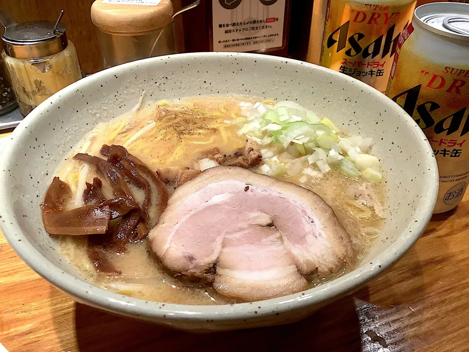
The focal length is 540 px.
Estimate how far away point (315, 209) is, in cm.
24.6
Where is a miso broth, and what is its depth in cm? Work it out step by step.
Pixel: (183, 149)
Edges: (56, 174), (386, 191)
Size in the image = √((386 − 56)² + (191 − 174)²) = 330 px
Actual size ≈ 17.3 cm
Depth = focal length × actual size ÷ size in the image = 540 × 17.3 ÷ 330 = 28.3 cm
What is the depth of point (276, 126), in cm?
30.0
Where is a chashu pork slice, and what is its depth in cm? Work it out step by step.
Pixel: (249, 233)
Edges: (157, 223), (351, 247)
Size in the image = √((351 − 157)² + (247 − 223)²) = 195 px
Actual size ≈ 8.5 cm
Depth = focal length × actual size ÷ size in the image = 540 × 8.5 ÷ 195 = 23.5 cm
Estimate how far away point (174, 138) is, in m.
0.311
